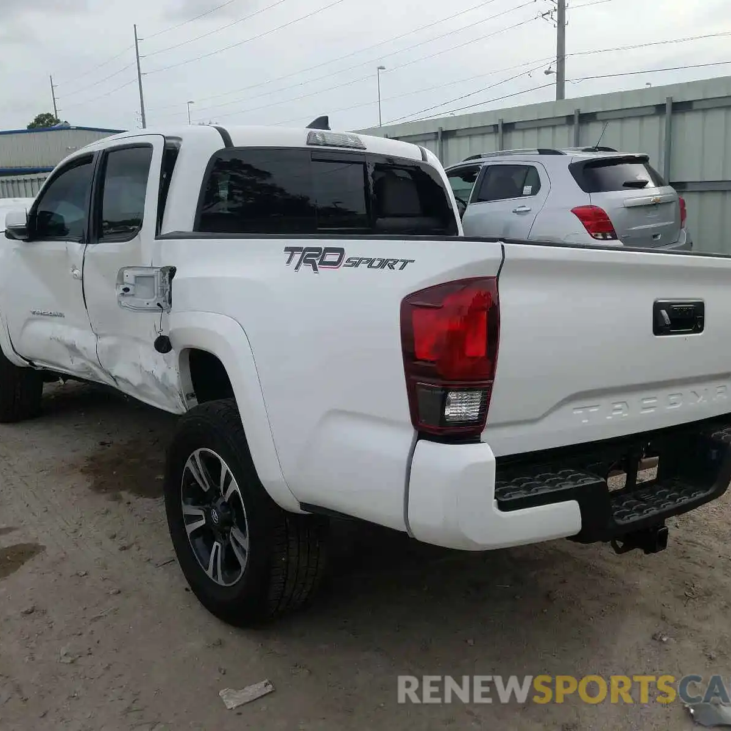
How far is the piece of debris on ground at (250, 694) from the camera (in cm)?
277.3
